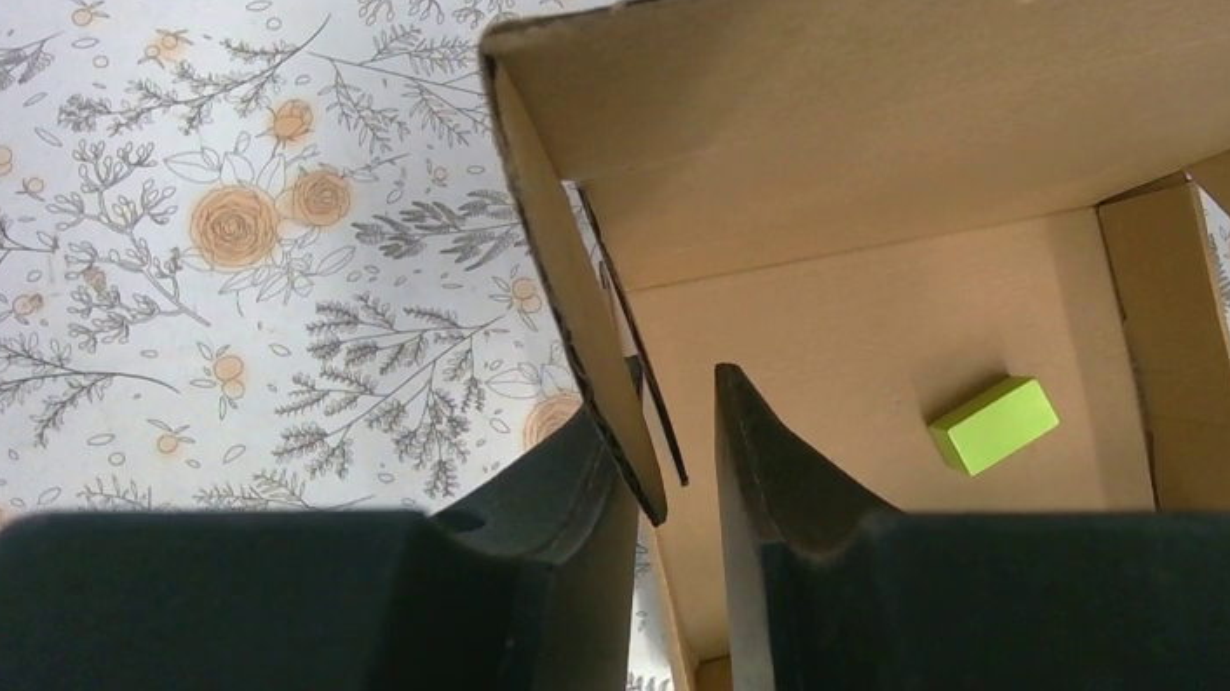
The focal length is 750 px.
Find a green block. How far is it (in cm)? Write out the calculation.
Pixel: (981, 432)
Opposite edges: (942, 456), (1044, 395)
Span in the image = √((1044 − 942)² + (456 − 395)²) = 119 px
Physical span ≈ 5.4 cm
Distance = focal length × physical span ÷ span in the image = 750 × 5.4 ÷ 119 = 34.0 cm
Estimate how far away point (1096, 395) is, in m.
0.37
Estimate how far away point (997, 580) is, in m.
0.03
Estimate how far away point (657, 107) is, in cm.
10.7
